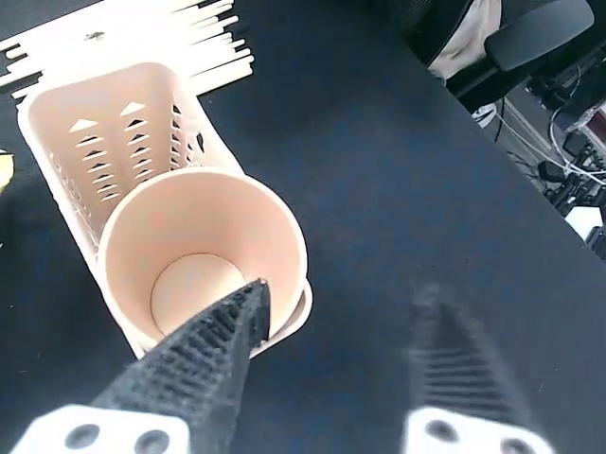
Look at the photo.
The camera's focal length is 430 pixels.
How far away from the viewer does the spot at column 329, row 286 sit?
369 millimetres.

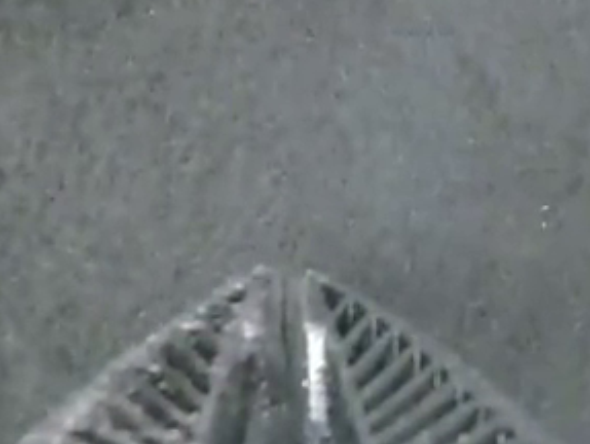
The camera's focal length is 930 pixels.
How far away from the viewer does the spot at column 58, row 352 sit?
152 millimetres.

